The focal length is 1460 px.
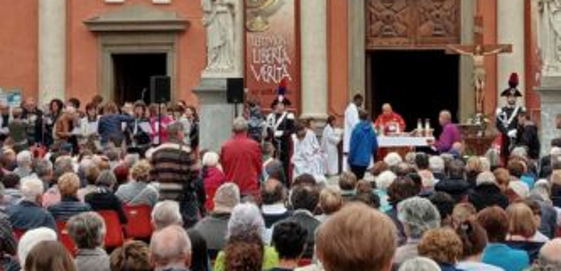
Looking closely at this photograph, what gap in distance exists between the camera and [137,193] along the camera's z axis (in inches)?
604

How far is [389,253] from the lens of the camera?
15.7 feet

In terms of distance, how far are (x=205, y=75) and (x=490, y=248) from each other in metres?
19.5

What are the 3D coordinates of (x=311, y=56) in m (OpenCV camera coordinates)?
(0.69, -1.72, 32.09)

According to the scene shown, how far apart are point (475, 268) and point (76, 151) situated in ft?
65.9

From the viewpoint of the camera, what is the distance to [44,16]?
33.2 metres

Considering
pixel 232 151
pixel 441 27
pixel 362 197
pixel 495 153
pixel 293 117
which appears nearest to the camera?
pixel 362 197

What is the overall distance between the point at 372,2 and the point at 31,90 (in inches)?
317

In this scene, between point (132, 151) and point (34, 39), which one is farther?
point (34, 39)

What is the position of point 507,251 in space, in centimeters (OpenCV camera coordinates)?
(148, 76, 951)

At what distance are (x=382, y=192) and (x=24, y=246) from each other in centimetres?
805

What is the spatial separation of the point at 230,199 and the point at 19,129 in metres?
16.3

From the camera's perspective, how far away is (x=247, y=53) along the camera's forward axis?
32218mm

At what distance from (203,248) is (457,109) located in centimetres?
2498

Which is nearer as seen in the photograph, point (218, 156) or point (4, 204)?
point (4, 204)

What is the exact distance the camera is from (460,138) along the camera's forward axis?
26483 mm

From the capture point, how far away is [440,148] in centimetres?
2675

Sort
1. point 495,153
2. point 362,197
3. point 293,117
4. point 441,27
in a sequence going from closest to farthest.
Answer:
point 362,197, point 495,153, point 293,117, point 441,27

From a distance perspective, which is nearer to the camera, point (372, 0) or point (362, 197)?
point (362, 197)

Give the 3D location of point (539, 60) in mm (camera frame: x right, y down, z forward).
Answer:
(5379, -1558, 30153)

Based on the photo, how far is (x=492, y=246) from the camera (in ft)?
31.5

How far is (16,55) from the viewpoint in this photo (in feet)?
111

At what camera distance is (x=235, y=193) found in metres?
11.9
